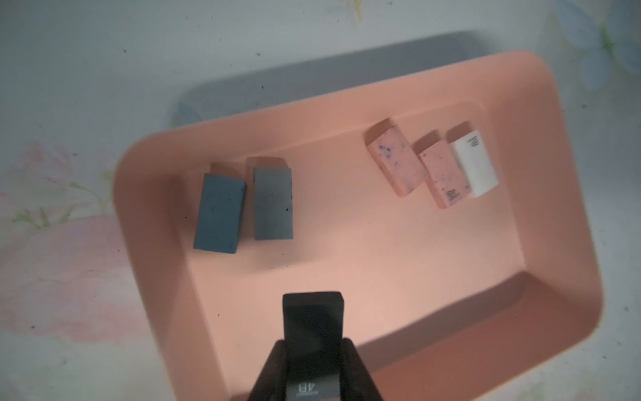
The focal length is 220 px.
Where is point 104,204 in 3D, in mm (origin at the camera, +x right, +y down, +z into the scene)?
(-125, -7, 134)

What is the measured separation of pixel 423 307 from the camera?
170mm

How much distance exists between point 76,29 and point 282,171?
0.143 metres

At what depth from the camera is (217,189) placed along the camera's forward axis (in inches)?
5.44

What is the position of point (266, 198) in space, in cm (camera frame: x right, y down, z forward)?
(-3.0, -1.0, 14.3)

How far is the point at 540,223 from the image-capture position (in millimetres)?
168

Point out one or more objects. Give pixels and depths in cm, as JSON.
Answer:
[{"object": "blue eraser", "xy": [219, 213], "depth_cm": 13.8}, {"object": "black eraser", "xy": [313, 319], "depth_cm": 8.4}]

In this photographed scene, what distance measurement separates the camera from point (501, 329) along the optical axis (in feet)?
0.578

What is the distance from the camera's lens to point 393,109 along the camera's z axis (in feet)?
0.516

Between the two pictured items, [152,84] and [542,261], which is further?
[542,261]

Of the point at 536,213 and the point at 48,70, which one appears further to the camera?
the point at 536,213

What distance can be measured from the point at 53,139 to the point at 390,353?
25.1 centimetres

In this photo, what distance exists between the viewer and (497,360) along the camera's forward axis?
16.0cm

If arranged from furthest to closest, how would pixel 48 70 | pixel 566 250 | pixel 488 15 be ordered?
1. pixel 488 15
2. pixel 566 250
3. pixel 48 70

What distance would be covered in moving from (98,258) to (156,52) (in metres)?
0.123

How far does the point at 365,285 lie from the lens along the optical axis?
0.162 metres

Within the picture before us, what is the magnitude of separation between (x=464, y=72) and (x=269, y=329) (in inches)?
7.91

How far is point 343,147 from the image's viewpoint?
0.523 feet
